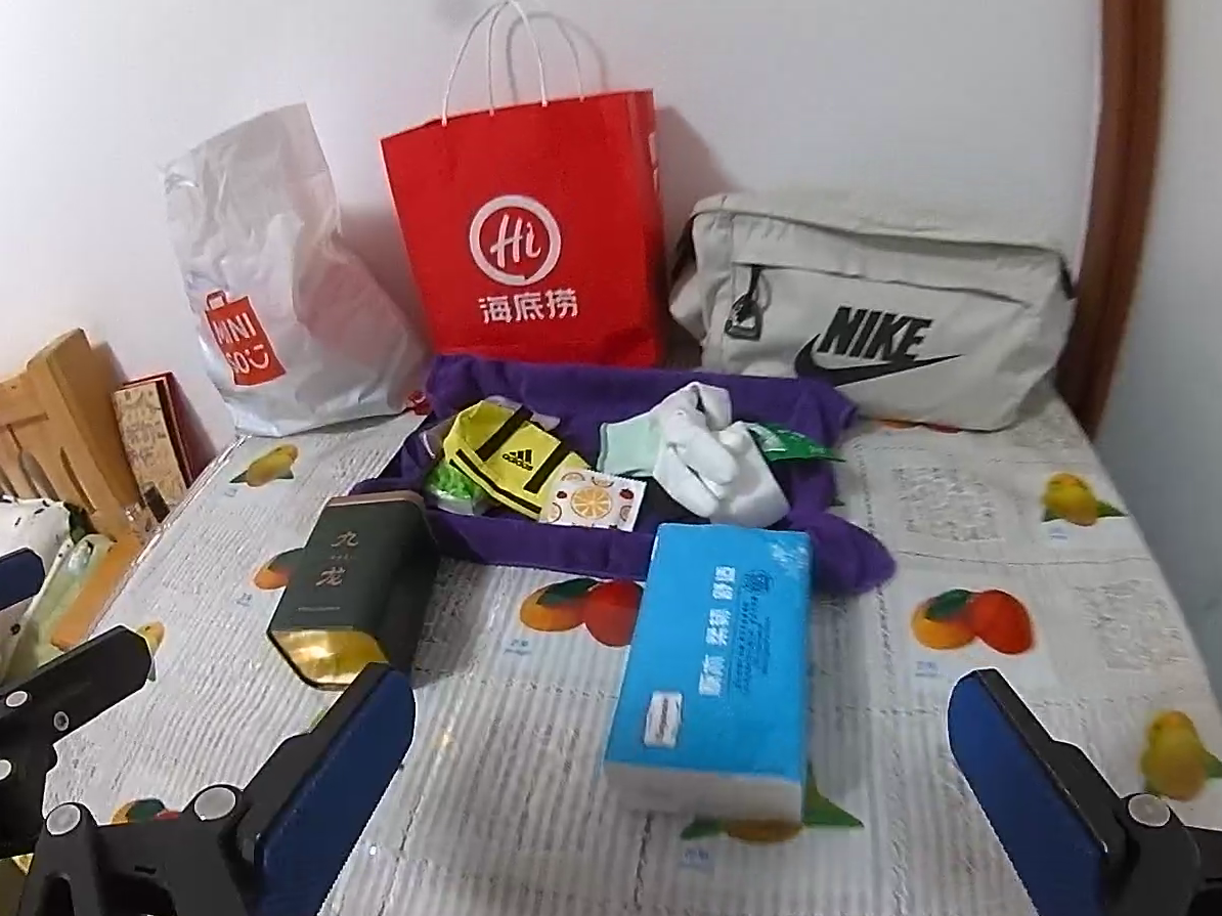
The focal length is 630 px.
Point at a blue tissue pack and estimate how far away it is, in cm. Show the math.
Location: (711, 700)
Opposite edges: (628, 662), (807, 680)
Size in the image = √((807 - 628)² + (680 - 662)²) = 180 px
Physical size ≈ 8.5 cm
Distance from the camera = focal length · physical size / size in the image = 630 · 8.5 / 180 = 29.8 cm
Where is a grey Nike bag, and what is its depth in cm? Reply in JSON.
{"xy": [933, 317], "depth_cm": 48.0}
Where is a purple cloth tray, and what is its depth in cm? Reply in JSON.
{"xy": [586, 396], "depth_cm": 56.0}
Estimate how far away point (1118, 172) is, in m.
0.489
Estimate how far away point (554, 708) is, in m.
0.337
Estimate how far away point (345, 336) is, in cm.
52.0
